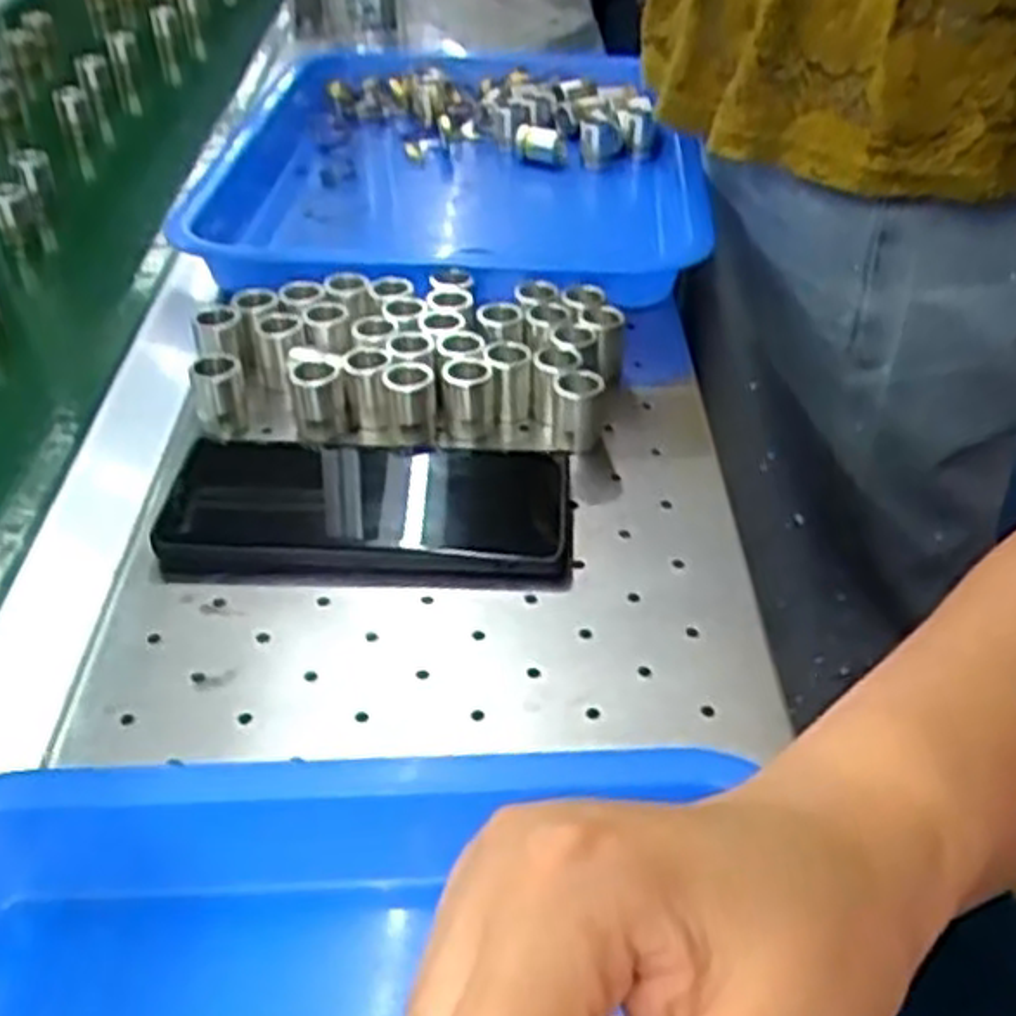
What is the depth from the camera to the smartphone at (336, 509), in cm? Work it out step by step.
Edge pixels: (162, 506), (572, 512)
Real size across the view ≈ 17.4 cm
Apparent size = sqrt((572 - 162)^2 + (512 - 506)^2) = 410 px
Focal length ≈ 1140 px
Distance = focal length * real size / apparent size = 1140 * 17.4 / 410 = 48.4 cm
